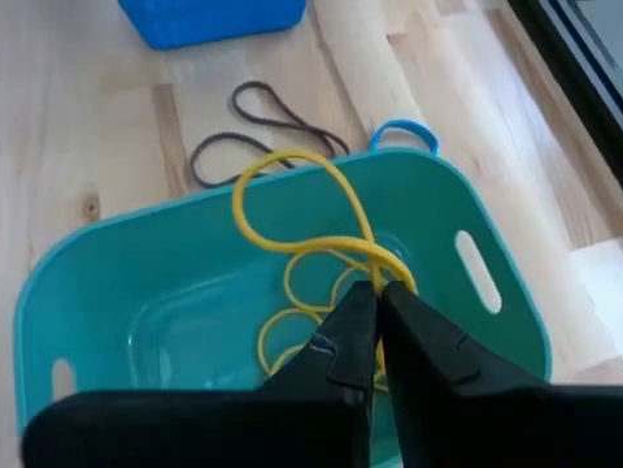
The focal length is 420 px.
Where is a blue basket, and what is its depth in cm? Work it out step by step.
Pixel: (174, 24)
Endpoints: (133, 24), (295, 24)
Span in the image = 295 − 133 = 162 px
Real span ≈ 8.8 cm
Depth = focal length × real span / span in the image = 420 × 8.8 / 162 = 22.8 cm
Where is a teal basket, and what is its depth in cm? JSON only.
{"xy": [152, 294], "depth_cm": 17.7}
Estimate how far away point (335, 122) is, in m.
0.23
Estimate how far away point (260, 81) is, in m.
0.24
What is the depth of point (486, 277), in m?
0.16
